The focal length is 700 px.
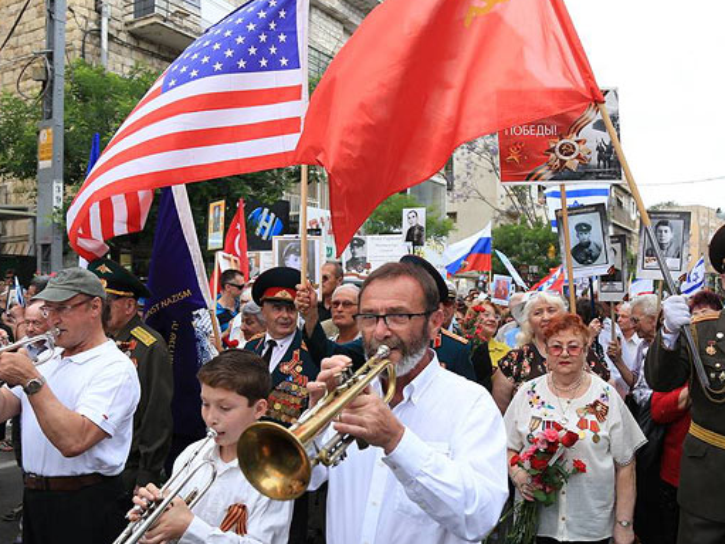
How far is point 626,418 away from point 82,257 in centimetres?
472

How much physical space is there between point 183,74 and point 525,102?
2.56 meters

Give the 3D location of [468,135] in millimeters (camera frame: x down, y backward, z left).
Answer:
(-742, -3875, -580)

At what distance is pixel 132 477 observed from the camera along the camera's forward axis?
4603mm

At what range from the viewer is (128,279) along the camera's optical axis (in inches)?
200

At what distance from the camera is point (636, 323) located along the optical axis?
20.9ft

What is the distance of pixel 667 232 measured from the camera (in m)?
6.11

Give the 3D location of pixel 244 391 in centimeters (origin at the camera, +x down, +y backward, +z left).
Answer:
(52, -306, 52)

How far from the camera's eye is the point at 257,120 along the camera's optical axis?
5.00 metres

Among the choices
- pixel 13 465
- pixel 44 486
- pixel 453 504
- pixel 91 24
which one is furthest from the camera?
pixel 91 24

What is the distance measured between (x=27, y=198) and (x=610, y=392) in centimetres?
1952

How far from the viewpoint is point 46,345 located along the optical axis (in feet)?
12.2

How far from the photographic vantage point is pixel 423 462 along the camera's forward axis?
1952 millimetres

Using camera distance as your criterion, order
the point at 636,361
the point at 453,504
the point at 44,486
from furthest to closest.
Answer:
the point at 636,361, the point at 44,486, the point at 453,504

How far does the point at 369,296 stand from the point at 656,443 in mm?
3248

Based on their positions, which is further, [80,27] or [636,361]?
[80,27]

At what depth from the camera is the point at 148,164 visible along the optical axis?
488 cm

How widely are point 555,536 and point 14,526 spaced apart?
5.13m

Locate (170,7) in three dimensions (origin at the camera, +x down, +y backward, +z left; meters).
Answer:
(-8.07, -21.74, 5.87)

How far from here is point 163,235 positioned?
569 cm

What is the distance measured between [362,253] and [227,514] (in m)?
12.5

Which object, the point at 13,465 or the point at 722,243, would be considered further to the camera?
the point at 13,465
